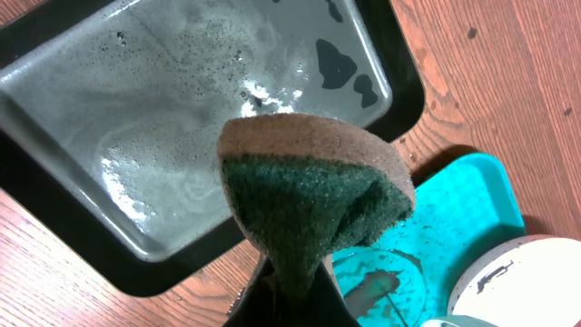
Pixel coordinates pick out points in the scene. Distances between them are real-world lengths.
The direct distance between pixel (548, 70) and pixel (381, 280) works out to two hundred seventy-four millimetres.
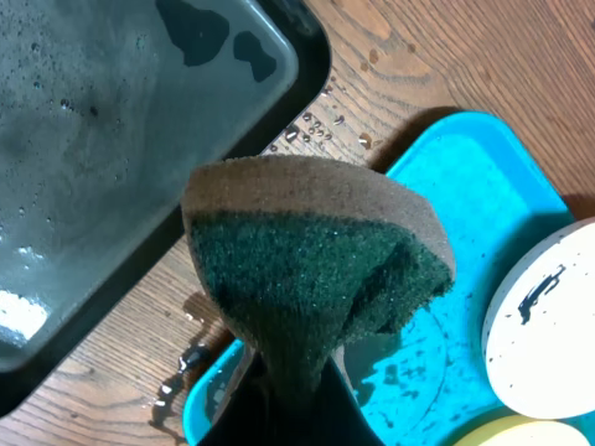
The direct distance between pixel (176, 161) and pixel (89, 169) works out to forty-six millimetres.
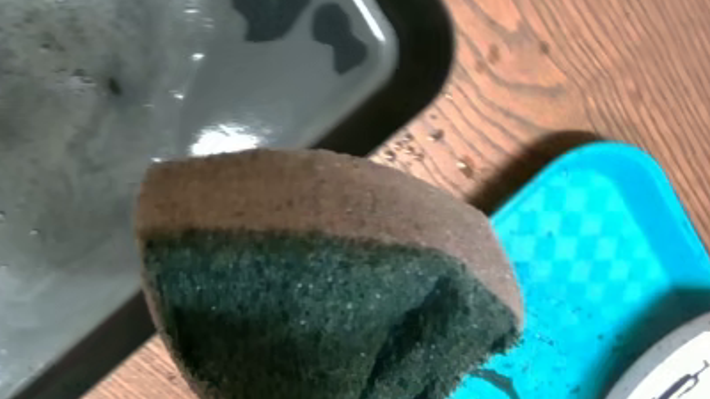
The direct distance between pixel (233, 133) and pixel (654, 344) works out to two hundred seventy millimetres.
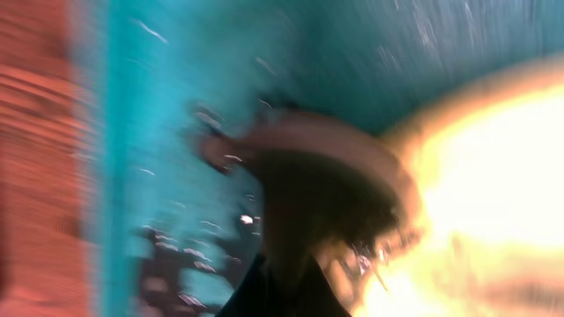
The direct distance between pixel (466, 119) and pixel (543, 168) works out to thirty-three millimetres.
